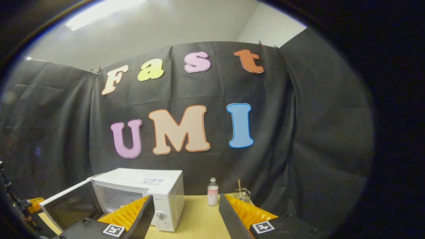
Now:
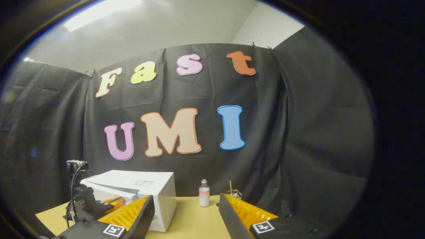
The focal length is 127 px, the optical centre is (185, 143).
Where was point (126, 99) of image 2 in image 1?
[133, 96]
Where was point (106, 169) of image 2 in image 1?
[112, 168]
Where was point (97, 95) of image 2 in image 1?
[103, 92]
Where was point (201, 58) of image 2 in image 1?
[209, 56]
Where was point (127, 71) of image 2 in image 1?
[134, 69]
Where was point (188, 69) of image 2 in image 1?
[196, 67]
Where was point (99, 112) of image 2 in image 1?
[105, 109]
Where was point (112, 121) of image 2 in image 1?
[119, 119]
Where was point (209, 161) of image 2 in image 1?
[218, 160]
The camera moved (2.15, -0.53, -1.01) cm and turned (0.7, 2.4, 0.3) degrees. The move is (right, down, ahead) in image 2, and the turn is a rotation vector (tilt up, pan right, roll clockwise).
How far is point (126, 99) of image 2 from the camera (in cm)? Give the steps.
Match in image 1: (133, 96)
Lens distortion: too large to triangulate
Depth by eye ≈ 81.6 cm
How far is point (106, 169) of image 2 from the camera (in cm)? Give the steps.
Match in image 1: (112, 168)
Lens distortion: too large to triangulate
Depth by eye ≈ 88.3 cm
